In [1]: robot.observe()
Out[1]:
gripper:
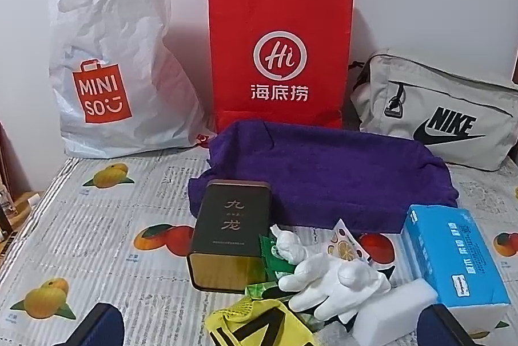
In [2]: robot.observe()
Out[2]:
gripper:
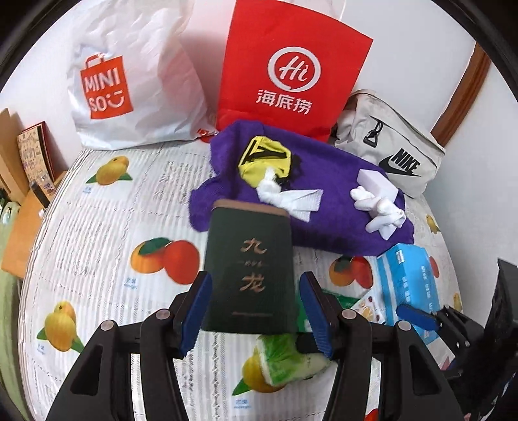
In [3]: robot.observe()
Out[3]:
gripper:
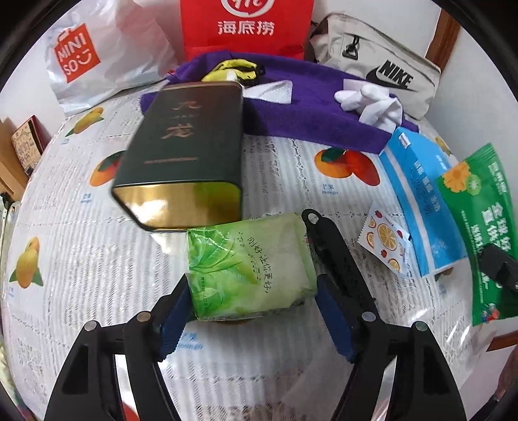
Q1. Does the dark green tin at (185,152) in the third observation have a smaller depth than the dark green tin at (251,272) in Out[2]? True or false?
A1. true

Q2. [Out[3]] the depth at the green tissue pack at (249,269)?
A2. 4.2 inches

